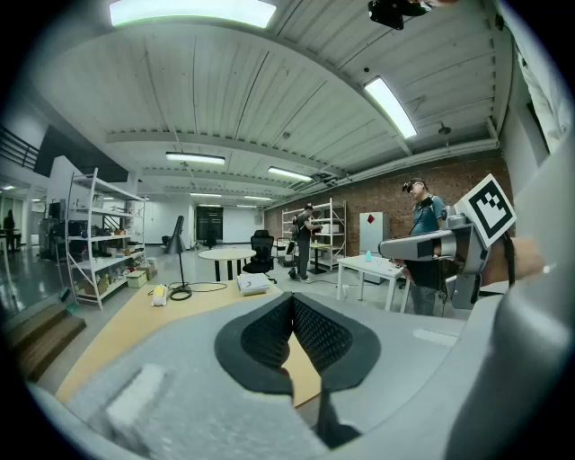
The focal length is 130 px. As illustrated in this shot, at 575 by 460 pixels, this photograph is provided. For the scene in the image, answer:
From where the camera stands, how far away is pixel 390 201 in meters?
2.586

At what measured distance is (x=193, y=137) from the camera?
1734 mm

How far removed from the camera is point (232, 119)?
161.6 centimetres

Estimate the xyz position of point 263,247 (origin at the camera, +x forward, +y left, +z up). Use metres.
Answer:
(2.565, 0.467, -0.362)

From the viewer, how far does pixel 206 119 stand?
151.3cm

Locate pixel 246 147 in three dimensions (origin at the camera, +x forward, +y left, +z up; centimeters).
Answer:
(220.1, 75.4, 147.8)

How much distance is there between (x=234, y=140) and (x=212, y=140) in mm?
379

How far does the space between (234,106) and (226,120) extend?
328 mm

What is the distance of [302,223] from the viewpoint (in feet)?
8.443

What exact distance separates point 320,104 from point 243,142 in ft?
4.813

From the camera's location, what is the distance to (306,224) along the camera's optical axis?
8.360ft

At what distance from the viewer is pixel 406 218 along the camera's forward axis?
229.6 cm

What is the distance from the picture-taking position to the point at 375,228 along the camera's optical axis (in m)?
2.414

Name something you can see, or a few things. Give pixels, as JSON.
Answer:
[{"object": "tabletop", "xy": [136, 319]}]
